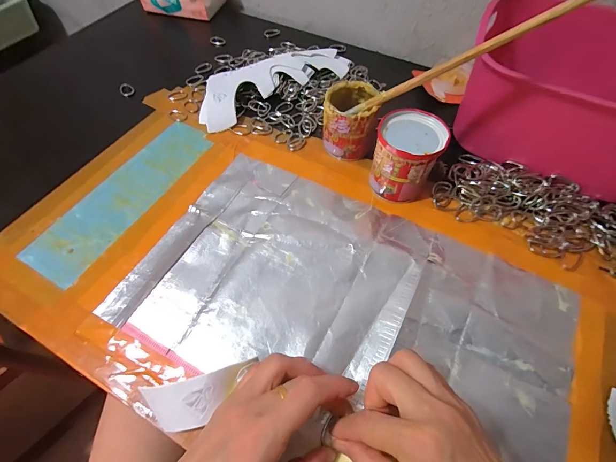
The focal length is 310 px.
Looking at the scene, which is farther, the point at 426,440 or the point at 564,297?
the point at 564,297

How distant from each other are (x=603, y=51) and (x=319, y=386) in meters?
0.51

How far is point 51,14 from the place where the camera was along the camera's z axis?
99.2 centimetres

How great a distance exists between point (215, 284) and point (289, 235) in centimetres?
9.0

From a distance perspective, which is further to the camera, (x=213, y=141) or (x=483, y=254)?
(x=213, y=141)

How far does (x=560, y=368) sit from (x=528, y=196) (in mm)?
184

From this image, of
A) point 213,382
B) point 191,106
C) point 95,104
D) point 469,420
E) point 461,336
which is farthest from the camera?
point 95,104

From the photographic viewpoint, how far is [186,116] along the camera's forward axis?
0.44 m

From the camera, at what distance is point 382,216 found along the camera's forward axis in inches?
13.87

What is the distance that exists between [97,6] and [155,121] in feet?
2.25

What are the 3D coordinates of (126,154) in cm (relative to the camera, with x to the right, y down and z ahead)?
(-23.1, -9.7, 39.9)

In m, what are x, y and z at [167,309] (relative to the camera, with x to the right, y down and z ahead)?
(-0.131, 0.073, 0.292)

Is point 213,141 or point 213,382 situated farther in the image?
point 213,141

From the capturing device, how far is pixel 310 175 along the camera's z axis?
1.265ft

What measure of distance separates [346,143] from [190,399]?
302 mm

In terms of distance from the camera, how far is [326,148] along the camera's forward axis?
403 mm

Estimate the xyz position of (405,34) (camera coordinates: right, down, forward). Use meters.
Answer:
(0.156, -0.314, 0.502)

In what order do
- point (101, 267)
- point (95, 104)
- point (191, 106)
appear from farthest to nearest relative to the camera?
point (95, 104) > point (191, 106) > point (101, 267)

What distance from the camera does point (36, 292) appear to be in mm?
302

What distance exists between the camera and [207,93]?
0.43 m

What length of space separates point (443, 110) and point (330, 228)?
0.866 ft

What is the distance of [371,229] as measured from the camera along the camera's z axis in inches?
13.47

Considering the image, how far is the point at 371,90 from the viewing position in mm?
372
